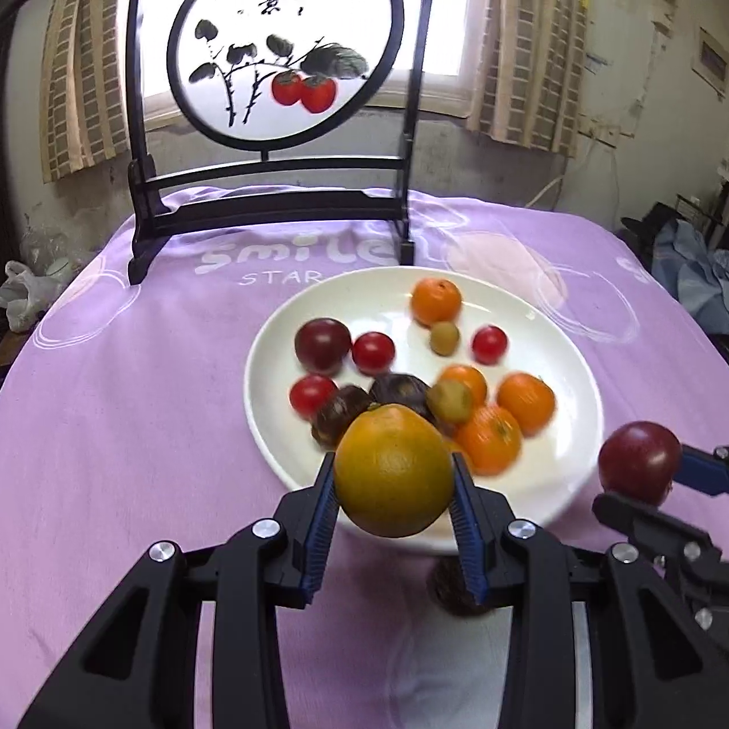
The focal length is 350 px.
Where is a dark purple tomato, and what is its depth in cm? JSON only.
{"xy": [640, 458], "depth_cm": 10.7}
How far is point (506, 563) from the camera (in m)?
0.069
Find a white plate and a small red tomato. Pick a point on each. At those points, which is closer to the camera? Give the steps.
White plate: at (557, 460), depth ≈ 21.6 cm
Small red tomato: at (373, 349), depth ≈ 24.5 cm
Depths: 21.6 < 24.5
Answer: white plate
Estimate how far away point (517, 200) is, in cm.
101.4
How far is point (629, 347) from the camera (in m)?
0.324
